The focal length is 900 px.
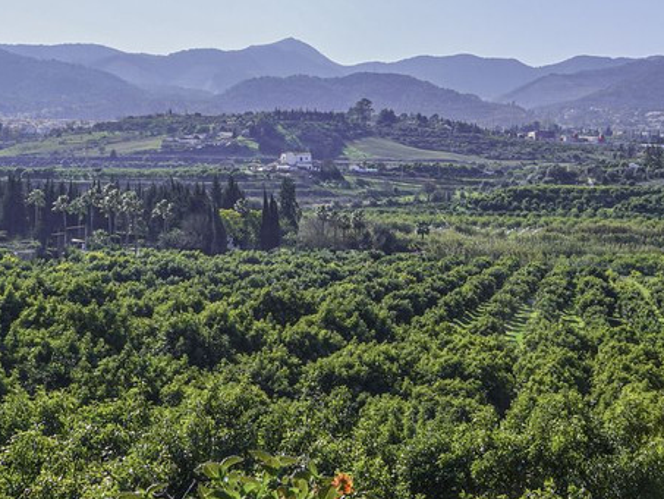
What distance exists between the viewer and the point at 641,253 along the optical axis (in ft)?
198

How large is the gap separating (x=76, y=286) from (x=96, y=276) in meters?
4.67

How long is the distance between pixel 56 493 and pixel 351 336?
18.3 meters

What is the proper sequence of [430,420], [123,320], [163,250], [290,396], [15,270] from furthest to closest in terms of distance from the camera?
[163,250], [15,270], [123,320], [290,396], [430,420]

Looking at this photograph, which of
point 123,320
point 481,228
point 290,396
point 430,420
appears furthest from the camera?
point 481,228

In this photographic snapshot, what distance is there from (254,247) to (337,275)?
19103 millimetres

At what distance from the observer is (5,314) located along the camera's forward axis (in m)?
28.8

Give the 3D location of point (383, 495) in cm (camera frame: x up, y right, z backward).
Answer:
(-371, 82, -1453)

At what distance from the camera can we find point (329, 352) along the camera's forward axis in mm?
28805

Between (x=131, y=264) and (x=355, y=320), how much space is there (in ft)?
58.2

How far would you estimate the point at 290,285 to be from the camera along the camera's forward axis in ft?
129

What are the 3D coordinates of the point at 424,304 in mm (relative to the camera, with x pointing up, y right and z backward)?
(-2171, 3939, -38434)

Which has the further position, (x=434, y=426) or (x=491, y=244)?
(x=491, y=244)

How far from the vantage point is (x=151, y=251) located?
2185 inches

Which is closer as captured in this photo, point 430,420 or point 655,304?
point 430,420

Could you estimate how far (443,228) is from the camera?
2895 inches

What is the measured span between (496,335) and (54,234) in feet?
134

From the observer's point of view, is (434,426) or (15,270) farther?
(15,270)

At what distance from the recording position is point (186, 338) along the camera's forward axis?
27.4 m

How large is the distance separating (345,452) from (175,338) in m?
11.7

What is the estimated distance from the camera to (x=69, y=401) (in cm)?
2030

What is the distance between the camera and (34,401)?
66.6 feet

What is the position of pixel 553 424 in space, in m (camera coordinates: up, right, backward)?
(-3.34, 4.35, -18.02)
